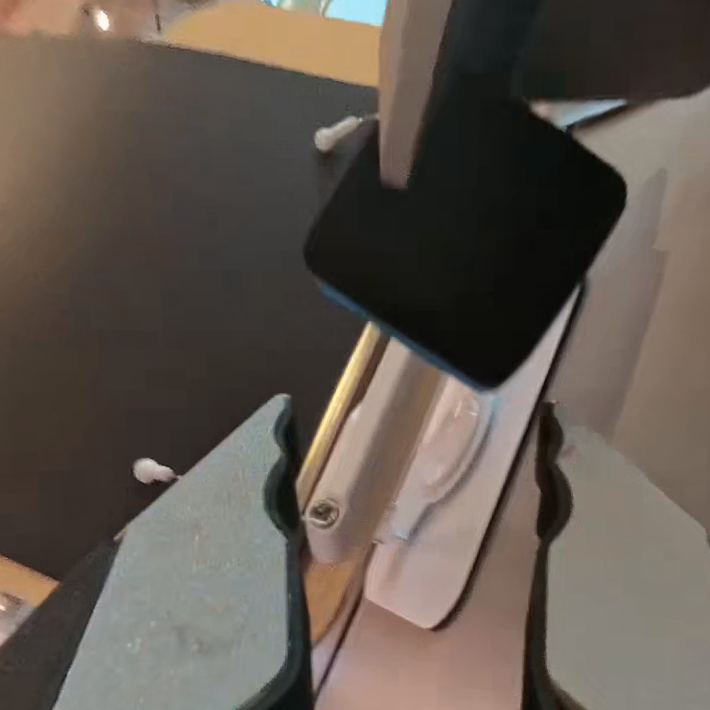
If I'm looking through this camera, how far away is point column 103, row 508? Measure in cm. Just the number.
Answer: 28.1
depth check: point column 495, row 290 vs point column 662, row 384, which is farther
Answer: point column 662, row 384
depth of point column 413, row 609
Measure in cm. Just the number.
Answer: 34.0
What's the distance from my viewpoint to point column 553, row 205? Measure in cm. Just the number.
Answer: 12.8
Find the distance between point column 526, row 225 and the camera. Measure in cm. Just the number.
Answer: 12.9
